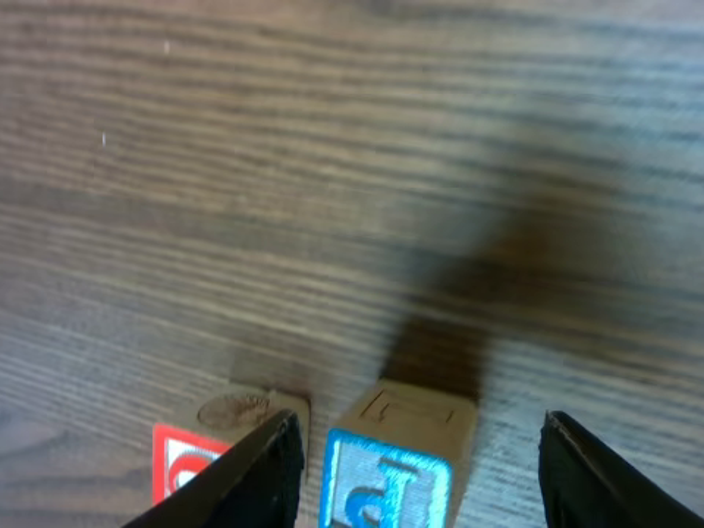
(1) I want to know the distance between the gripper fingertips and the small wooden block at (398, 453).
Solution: 1.0 centimetres
